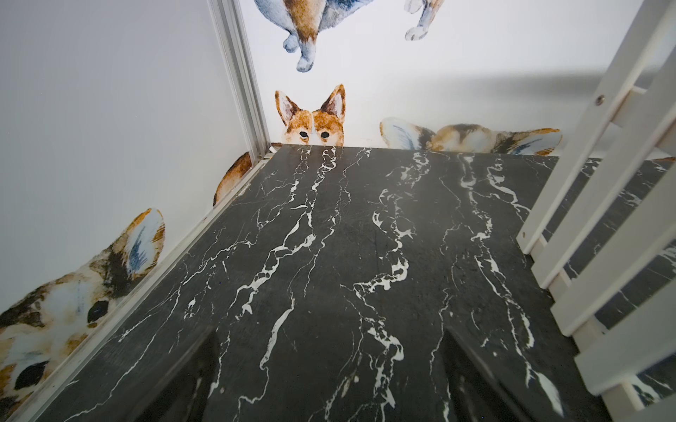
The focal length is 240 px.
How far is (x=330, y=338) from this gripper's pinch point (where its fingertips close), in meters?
0.11

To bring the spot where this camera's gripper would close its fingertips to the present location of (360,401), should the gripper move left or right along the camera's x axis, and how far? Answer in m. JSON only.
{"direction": "right", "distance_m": 0.020}

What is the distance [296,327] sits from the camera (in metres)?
0.20

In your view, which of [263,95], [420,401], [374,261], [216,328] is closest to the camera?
[420,401]

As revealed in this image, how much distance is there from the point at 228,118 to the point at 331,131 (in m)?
0.20

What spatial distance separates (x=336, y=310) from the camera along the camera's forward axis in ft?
0.69

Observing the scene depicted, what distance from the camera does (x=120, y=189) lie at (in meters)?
0.28

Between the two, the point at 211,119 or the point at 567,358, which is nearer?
the point at 567,358

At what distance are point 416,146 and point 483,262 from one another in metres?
0.28

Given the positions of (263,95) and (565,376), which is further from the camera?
(263,95)

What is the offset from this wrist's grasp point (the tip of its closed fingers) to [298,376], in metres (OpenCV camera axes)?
(-0.024, 0.068, 0.080)

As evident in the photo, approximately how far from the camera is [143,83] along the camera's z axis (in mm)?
288

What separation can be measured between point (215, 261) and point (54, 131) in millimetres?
182

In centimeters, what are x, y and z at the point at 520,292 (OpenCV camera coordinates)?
(17.0, 7.2, 21.1)

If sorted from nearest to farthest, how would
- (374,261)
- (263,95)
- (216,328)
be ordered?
(216,328)
(374,261)
(263,95)

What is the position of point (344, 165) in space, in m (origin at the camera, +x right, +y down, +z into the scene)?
(0.024, -0.066, 0.411)

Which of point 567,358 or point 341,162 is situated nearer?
point 567,358

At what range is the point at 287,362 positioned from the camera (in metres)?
0.18

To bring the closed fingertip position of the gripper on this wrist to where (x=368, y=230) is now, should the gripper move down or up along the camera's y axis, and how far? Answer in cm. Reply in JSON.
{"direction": "up", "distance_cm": 2.3}

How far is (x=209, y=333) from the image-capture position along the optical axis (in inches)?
3.50

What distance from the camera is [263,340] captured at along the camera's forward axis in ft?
0.65

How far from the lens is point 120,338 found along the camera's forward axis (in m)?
0.21

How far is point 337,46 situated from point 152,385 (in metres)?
0.45

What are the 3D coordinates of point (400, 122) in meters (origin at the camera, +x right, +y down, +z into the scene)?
(0.132, -0.147, 0.445)

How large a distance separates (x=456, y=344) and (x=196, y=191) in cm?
40.7

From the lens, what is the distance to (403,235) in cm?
27.4

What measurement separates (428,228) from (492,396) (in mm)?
233
